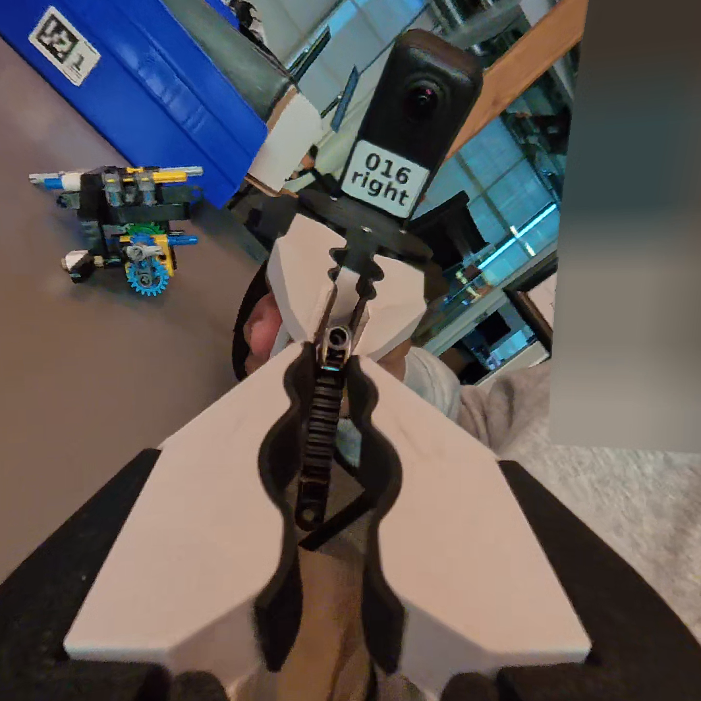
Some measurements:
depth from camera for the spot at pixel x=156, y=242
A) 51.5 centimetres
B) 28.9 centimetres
B)
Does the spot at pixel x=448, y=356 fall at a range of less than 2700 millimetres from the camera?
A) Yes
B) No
B)
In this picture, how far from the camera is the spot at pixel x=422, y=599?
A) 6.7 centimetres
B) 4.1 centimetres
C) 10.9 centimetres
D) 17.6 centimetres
A)
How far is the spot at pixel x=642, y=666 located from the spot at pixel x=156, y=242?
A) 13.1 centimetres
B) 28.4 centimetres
B)
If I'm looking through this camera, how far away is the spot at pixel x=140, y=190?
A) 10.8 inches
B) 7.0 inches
A)
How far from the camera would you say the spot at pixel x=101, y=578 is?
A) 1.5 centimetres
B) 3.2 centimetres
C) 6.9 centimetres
C)
